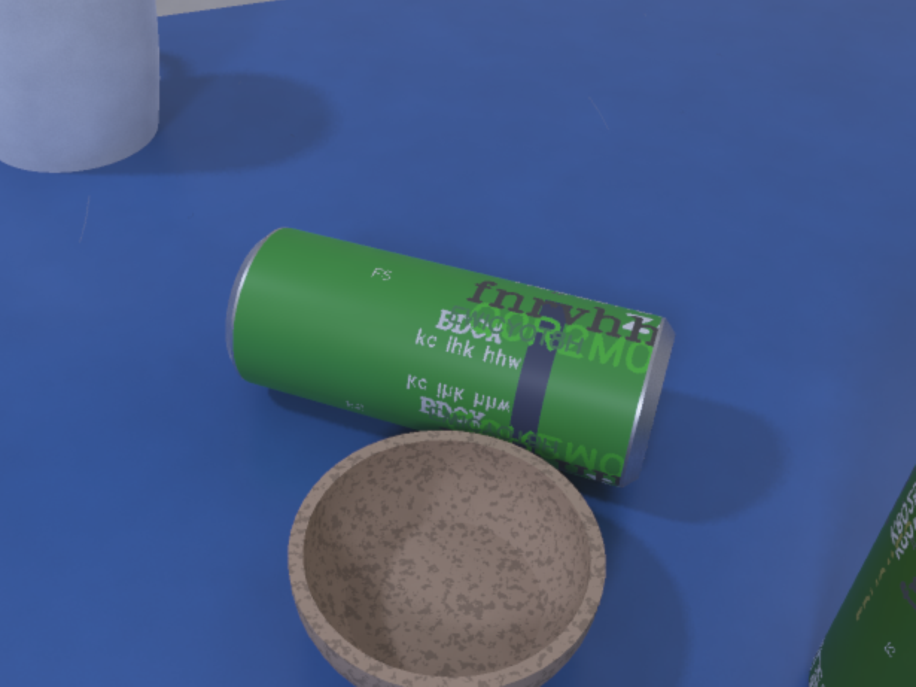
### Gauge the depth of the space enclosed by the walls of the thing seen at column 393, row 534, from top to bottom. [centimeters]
2.3 cm

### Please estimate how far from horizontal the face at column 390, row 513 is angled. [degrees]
48 degrees

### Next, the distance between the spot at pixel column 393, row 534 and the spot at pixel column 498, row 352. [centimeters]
6.0 cm

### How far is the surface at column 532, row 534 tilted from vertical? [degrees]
39 degrees

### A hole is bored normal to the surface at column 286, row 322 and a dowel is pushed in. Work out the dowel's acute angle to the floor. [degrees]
34 degrees

